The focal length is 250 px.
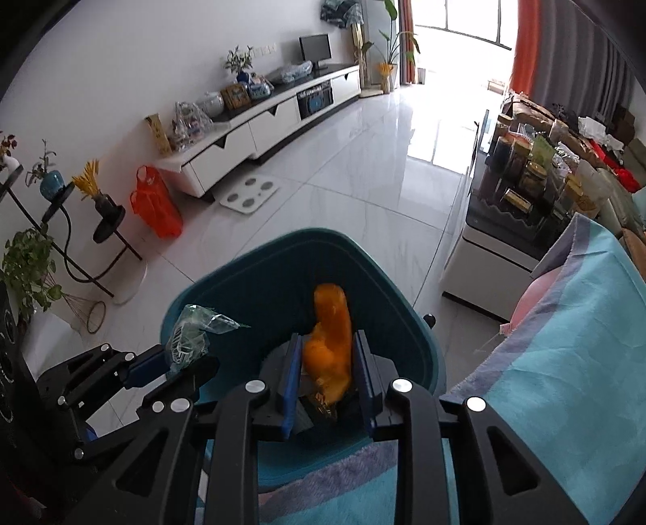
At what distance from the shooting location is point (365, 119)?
5.987ft

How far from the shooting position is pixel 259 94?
1.26 metres

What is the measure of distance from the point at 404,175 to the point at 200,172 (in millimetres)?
1183

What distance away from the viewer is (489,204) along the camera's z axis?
59.0 cm

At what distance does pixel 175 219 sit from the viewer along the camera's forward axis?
47.63 inches

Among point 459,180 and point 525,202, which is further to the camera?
point 459,180

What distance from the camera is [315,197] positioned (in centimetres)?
127.6

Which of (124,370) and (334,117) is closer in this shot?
(124,370)

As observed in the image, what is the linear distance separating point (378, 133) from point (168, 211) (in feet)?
5.19

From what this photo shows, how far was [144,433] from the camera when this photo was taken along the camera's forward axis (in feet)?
0.16

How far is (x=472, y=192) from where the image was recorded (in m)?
0.62

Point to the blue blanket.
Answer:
(565, 364)

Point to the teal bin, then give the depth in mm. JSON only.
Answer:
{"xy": [250, 283], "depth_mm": 236}

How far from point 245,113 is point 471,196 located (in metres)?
1.31

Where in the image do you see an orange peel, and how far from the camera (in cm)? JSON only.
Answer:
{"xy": [329, 335], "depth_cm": 12.2}

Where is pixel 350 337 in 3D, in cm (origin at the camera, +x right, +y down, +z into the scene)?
(1.2, 2.9, 12.1)

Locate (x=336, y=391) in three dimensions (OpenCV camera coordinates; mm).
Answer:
(5, 53, 110)

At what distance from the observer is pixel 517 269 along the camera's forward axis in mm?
544

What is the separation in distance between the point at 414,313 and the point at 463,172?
63.74 inches

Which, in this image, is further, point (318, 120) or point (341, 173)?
point (318, 120)
